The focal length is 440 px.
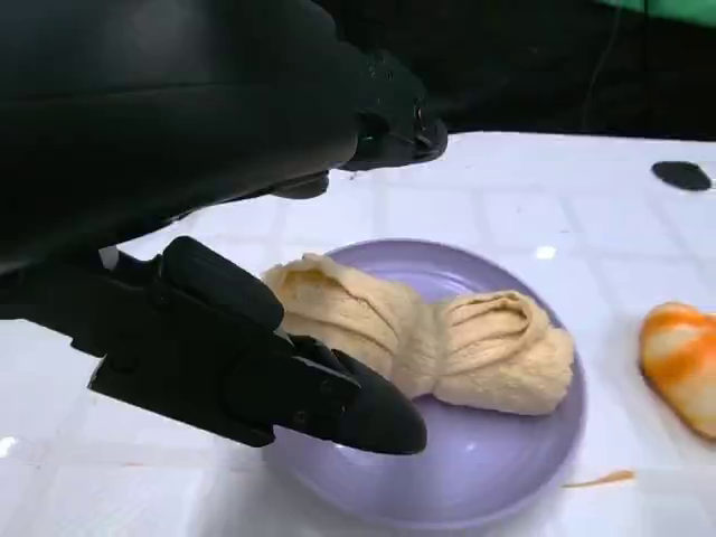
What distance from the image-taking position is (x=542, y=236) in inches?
14.91

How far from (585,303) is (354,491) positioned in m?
0.217

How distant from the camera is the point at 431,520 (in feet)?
0.699

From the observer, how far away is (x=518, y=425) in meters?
0.248

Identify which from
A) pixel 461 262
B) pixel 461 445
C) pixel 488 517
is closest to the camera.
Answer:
pixel 488 517

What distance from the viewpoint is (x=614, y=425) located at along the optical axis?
0.840 feet

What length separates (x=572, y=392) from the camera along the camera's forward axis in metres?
0.246

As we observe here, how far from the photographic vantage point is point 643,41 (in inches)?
26.92

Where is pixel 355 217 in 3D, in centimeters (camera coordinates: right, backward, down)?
(-0.8, -39.7, -4.7)

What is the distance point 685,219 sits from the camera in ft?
1.304

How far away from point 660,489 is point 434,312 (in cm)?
15.0

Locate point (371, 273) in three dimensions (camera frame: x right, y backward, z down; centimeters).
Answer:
(0.6, -33.2, 0.2)

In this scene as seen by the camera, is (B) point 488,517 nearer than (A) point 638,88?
Yes

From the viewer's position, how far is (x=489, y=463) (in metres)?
0.234

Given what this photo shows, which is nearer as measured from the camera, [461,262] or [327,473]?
[327,473]

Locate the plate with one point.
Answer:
[492, 471]

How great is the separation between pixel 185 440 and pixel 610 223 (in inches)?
14.96

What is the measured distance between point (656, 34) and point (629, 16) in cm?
5.2

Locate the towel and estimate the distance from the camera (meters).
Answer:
(448, 341), 0.233 meters
